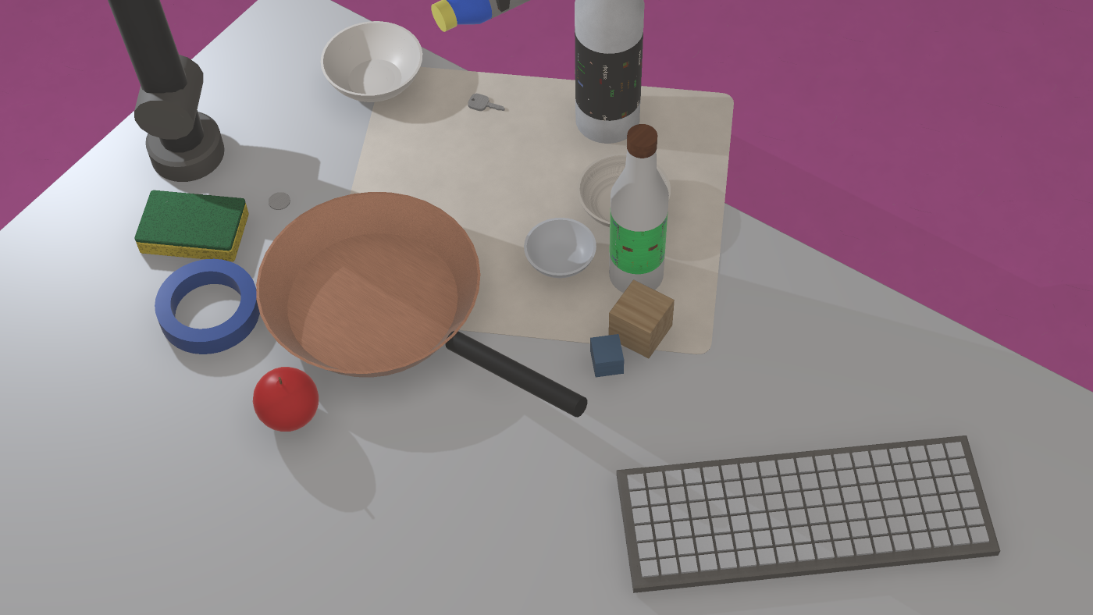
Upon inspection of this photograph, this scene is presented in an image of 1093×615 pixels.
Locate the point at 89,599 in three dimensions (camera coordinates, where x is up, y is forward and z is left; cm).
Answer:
(-28.4, 153.1, 44.4)

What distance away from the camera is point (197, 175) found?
1.820 metres

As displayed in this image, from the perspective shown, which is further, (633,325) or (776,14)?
(776,14)

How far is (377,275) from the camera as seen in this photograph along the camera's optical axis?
5.710 feet

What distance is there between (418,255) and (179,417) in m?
0.315

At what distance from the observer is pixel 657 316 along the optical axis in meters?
1.645

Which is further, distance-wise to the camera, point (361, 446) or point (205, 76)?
point (205, 76)

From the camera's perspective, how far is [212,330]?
168.0 centimetres

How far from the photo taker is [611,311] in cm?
165.1

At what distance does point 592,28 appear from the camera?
1699 mm

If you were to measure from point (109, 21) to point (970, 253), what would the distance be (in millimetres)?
1649

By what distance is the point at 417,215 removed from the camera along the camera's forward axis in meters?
1.754

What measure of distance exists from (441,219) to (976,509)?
64.2 centimetres

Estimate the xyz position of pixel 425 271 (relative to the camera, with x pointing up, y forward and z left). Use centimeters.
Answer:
(3.9, 174.2, 13.3)

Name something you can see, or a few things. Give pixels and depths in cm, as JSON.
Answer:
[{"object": "keyboard", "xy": [804, 513], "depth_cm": 154.9}, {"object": "pan", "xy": [382, 292], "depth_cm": 172.7}]

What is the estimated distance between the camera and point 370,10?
118.47 inches

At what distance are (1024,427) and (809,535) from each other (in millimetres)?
266

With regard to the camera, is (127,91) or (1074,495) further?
(127,91)
